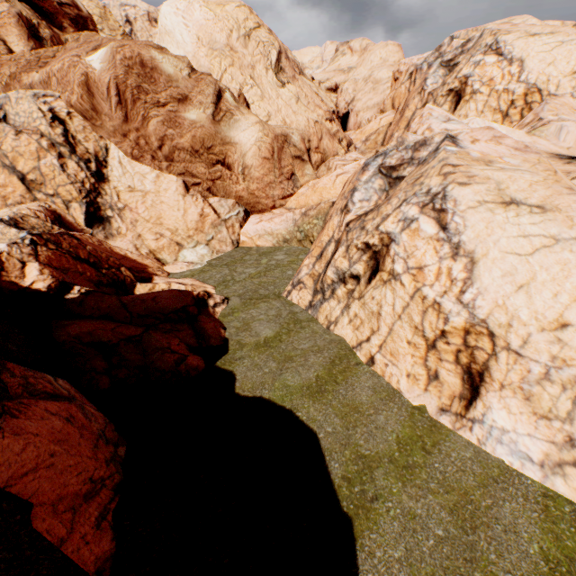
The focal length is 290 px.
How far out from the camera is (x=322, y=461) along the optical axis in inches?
283

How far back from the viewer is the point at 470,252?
7.77 meters

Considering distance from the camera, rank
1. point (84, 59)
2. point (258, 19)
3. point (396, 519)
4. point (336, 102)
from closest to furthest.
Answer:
1. point (396, 519)
2. point (84, 59)
3. point (258, 19)
4. point (336, 102)

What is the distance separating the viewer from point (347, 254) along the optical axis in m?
11.1

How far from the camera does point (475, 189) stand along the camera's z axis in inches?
327

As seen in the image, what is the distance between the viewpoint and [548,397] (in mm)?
6773

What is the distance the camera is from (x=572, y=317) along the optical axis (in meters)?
6.81

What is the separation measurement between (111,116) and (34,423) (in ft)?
72.2

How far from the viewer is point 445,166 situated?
29.2ft

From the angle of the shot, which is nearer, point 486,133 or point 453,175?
point 453,175

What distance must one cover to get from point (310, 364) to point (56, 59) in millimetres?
27726

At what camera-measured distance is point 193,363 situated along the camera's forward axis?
1009 centimetres

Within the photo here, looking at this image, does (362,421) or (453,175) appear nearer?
(362,421)

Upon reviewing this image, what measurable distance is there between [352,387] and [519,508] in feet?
14.6

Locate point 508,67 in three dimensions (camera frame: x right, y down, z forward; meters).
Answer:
(17.67, -17.74, 23.12)

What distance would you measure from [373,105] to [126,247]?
174ft

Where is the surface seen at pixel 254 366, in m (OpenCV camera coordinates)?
(-1.21, 2.82, 10.31)

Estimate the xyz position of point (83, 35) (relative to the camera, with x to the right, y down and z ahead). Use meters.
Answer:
(-18.35, -22.63, 25.81)

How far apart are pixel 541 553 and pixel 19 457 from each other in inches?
368

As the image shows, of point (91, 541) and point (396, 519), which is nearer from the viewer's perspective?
point (91, 541)

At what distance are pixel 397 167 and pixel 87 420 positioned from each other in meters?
13.2

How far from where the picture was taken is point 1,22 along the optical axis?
24547mm

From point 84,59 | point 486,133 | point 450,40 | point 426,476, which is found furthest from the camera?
point 450,40
